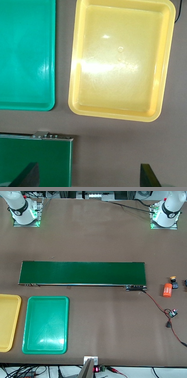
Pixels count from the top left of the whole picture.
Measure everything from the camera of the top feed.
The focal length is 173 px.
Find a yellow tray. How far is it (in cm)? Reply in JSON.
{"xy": [119, 57], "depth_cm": 49.6}
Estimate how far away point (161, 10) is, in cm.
46.9
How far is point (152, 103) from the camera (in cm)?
50.5
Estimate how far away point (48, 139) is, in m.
0.459
